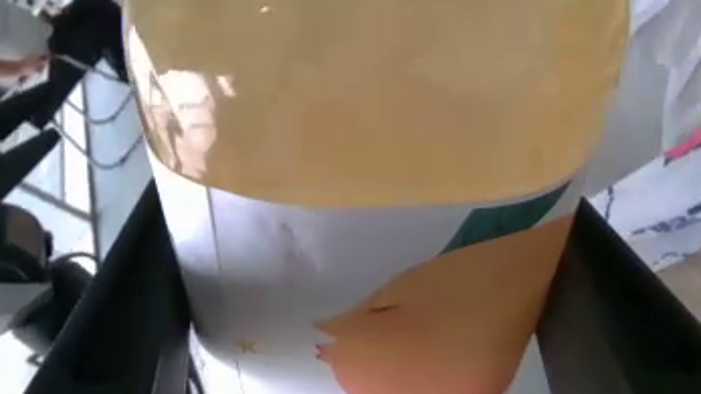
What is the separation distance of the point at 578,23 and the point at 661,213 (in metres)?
0.346

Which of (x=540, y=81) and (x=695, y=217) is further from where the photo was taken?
(x=695, y=217)

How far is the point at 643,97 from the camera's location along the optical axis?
51.5 centimetres

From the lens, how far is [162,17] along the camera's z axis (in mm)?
76

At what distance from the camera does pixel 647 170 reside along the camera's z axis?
0.379 m

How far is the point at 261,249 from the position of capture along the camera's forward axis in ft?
0.265

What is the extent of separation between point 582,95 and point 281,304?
4.5 centimetres

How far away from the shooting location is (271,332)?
0.302ft

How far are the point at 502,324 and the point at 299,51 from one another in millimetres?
51

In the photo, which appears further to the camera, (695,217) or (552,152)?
(695,217)

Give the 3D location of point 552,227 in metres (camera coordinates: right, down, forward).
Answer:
(0.026, 0.004, 0.088)

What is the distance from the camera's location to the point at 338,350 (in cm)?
9.2

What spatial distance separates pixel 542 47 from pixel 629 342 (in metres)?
0.039

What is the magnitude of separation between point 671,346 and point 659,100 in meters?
0.469

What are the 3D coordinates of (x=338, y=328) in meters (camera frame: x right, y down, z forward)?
(-0.002, 0.018, 0.089)

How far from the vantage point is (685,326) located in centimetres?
8.7

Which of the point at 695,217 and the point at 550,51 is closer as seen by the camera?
the point at 550,51

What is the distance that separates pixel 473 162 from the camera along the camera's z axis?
0.247ft

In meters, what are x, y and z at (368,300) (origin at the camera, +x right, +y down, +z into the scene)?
(0.002, 0.013, 0.085)

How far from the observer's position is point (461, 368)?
3.95 inches

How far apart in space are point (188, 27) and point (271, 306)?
0.124 feet
